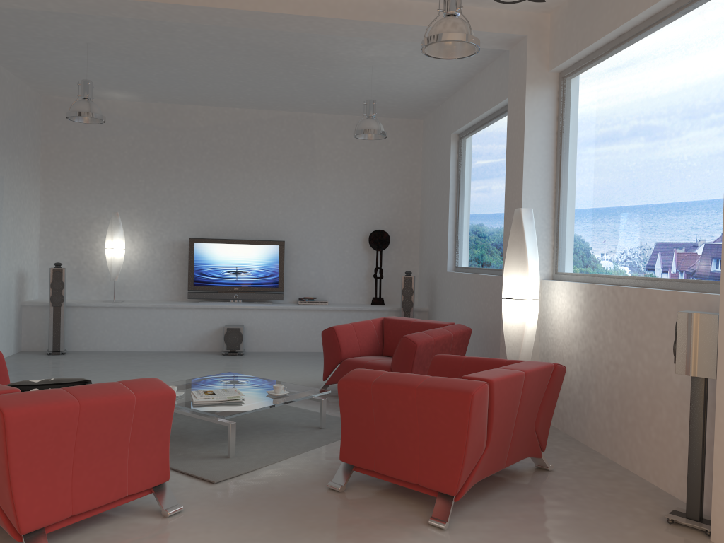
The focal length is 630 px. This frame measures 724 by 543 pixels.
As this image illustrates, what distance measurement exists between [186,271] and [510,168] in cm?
530

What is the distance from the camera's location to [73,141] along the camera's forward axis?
8868 mm

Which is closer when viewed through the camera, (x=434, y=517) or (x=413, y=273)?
(x=434, y=517)

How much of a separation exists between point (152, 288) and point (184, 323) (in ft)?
2.99

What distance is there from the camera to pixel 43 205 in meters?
8.82

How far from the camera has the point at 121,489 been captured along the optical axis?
306 cm

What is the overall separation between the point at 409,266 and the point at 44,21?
5.76m

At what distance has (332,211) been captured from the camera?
948 cm

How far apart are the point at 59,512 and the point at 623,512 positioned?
2843 mm

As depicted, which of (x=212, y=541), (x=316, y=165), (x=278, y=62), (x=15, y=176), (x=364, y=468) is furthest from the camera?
(x=316, y=165)

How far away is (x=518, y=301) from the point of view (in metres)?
4.96

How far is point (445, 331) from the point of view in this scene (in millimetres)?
5809

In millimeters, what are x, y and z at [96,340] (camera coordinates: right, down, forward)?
(-3561, 925, 8410)

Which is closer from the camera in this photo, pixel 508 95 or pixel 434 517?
pixel 434 517

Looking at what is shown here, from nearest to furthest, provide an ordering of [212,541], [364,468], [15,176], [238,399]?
1. [212,541]
2. [364,468]
3. [238,399]
4. [15,176]

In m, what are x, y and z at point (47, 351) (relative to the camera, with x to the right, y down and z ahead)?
(-4.02, 1.03, 8.02)

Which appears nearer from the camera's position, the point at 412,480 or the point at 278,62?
the point at 412,480

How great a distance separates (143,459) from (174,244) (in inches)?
248

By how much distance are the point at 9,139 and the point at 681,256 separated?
754 cm

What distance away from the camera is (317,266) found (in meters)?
9.46

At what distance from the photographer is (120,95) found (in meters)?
8.63

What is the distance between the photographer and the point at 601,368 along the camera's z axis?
4.48 m

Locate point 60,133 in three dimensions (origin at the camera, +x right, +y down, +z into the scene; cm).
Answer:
(-425, -195, 883)
